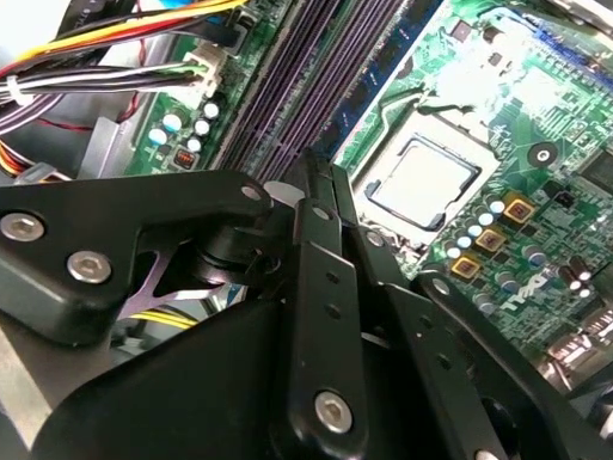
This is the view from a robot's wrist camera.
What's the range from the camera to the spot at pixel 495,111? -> ~7.7 in
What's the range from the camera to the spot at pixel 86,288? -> ~2.7 in
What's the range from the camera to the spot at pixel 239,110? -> ~7.5 in
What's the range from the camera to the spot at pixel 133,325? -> ~11.2 in
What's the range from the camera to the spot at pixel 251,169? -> ~8.2 in
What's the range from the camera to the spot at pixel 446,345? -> ~3.6 in
